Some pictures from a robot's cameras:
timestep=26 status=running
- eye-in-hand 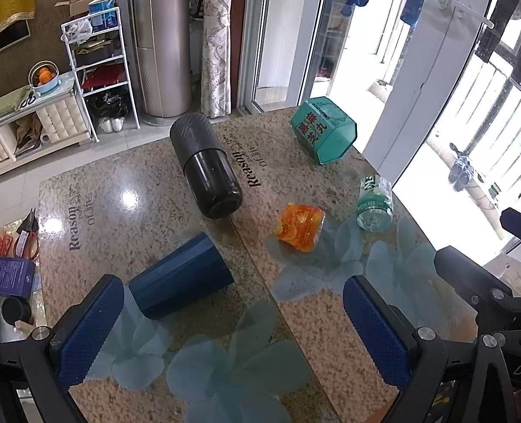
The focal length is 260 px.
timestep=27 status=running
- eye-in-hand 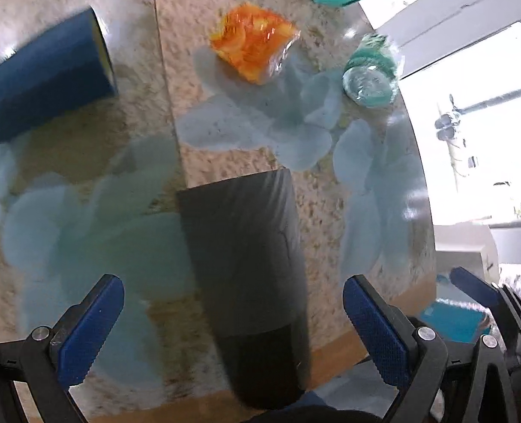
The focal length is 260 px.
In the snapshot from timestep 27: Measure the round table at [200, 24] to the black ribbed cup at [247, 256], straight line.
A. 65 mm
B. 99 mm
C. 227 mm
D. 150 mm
C
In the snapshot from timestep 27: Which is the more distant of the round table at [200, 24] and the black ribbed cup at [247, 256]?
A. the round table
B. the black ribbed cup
A
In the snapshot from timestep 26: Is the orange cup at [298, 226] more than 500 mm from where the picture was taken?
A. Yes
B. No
B
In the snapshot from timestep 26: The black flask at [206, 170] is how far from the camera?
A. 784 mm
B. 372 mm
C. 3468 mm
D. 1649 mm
B
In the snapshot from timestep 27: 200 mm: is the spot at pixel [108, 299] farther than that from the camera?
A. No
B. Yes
A
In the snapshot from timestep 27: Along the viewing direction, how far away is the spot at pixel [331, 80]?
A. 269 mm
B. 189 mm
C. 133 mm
A
